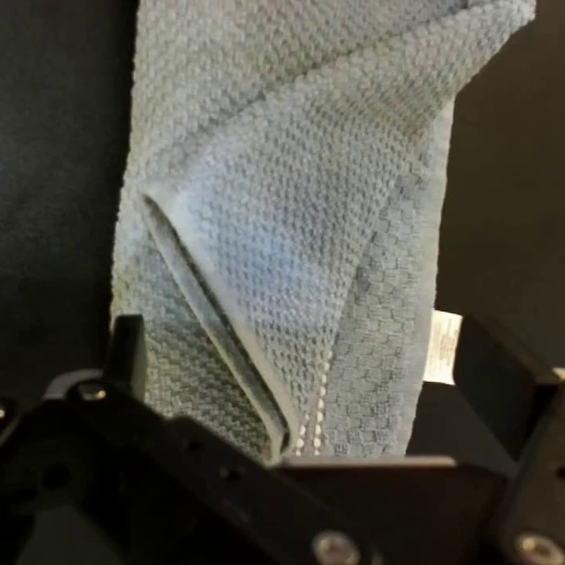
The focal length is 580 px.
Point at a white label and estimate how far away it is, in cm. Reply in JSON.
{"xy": [442, 346], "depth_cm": 28.7}
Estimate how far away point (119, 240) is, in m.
0.200
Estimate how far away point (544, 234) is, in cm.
30.9
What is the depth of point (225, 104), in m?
0.190
